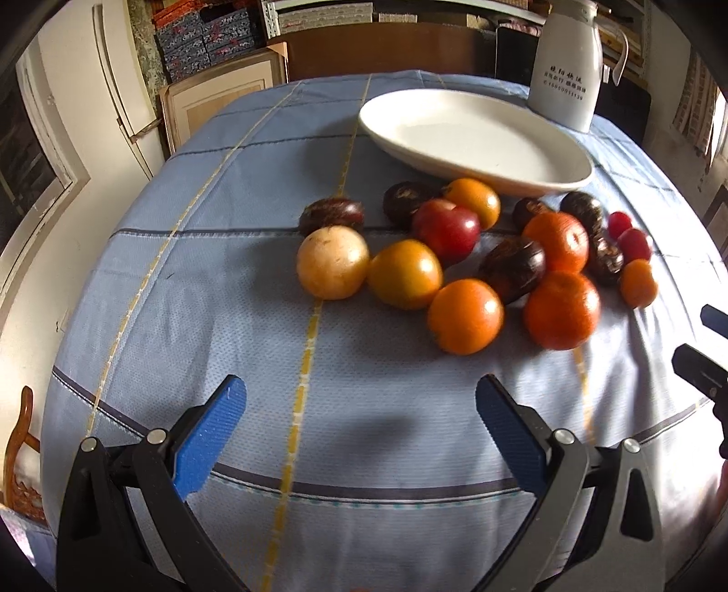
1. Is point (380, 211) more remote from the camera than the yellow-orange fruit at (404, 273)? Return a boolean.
True
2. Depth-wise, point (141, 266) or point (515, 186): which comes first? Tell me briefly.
Looks like point (515, 186).
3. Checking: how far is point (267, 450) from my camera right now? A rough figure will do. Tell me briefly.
Roughly 5 in from the viewpoint.
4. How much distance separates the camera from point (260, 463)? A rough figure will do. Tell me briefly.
Maybe 4 in.
